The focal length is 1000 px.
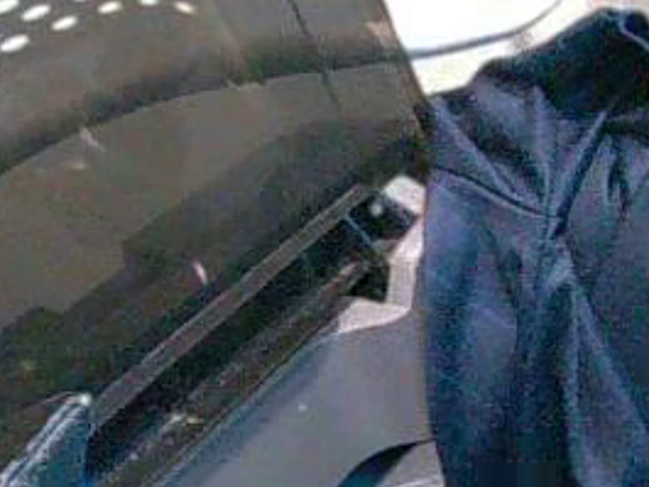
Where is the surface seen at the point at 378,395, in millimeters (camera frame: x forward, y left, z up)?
(397, -21, -61)

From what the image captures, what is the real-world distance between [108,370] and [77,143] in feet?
0.267

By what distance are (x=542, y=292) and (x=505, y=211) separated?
0.033 metres

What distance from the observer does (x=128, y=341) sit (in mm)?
354

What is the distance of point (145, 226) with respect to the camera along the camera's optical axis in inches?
13.90

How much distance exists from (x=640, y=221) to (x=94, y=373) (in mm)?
195

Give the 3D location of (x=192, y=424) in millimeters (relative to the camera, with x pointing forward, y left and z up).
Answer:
(352, 48, -65)

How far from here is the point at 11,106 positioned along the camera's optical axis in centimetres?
31.2

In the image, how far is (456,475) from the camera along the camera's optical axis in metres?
0.393

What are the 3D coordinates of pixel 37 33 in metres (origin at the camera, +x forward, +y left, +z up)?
(0.315, 0.092, 0.067)

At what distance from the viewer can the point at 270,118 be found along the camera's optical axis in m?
0.384

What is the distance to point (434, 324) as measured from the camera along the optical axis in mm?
380

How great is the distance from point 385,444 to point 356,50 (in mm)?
161

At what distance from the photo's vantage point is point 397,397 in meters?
0.401

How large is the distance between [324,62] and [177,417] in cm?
15.1

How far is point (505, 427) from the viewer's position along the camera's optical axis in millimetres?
373

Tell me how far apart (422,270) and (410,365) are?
0.133 feet

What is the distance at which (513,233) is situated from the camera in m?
0.369
